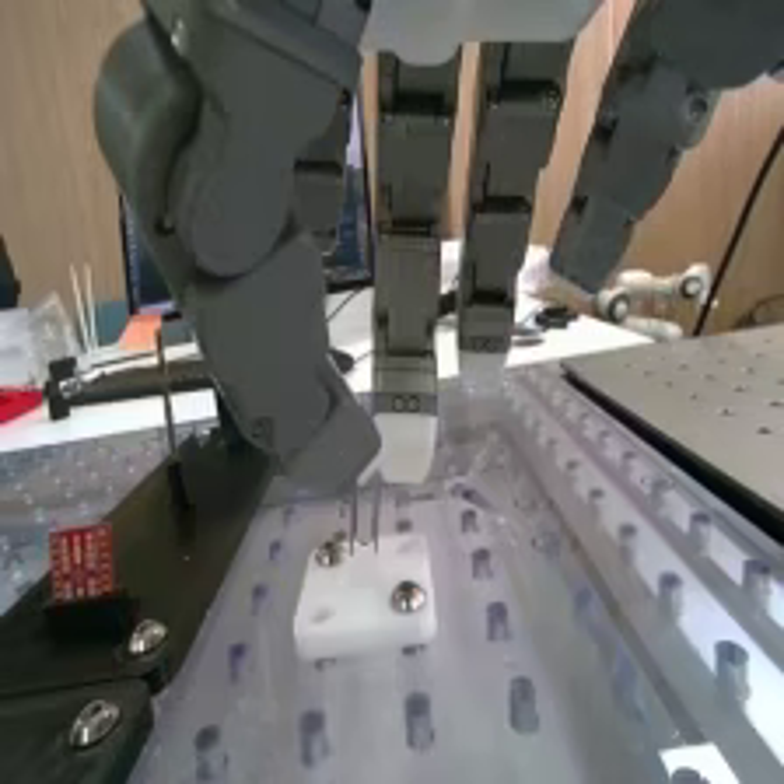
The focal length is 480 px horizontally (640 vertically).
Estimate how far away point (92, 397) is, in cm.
81.7
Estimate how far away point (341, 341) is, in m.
0.970
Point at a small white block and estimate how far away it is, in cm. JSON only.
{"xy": [344, 607], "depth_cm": 13.4}
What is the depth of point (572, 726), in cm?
10.1
